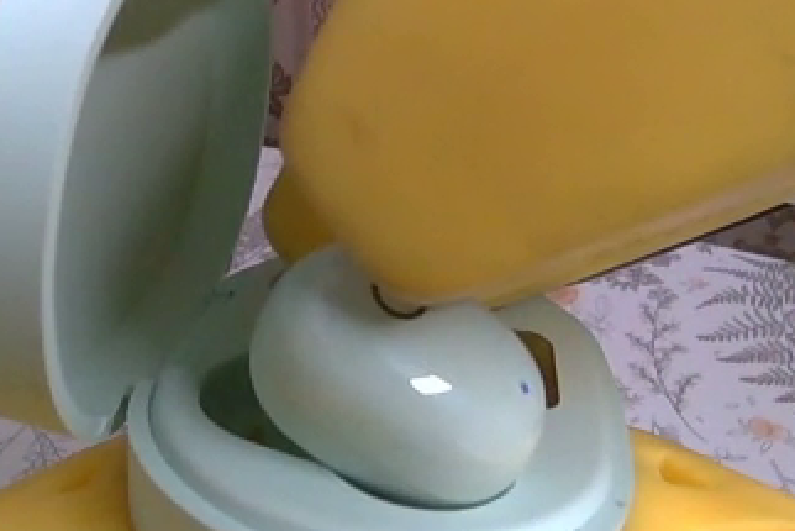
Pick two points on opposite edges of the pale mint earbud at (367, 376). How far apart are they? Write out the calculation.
True span ≈ 2.1 cm
Endpoints: (255, 330), (536, 445)
Span in the image = √((536 − 255)² + (445 − 330)²) = 304 px
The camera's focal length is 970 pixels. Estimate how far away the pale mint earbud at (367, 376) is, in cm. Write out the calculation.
Distance = focal length × true span / span in the image = 970 × 2.1 / 304 = 6.7 cm
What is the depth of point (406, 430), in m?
0.06
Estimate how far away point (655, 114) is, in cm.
4.8
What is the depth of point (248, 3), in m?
0.10
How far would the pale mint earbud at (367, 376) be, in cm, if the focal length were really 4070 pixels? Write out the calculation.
Distance = focal length × true span / span in the image = 4070 × 2.1 / 304 = 28.1 cm
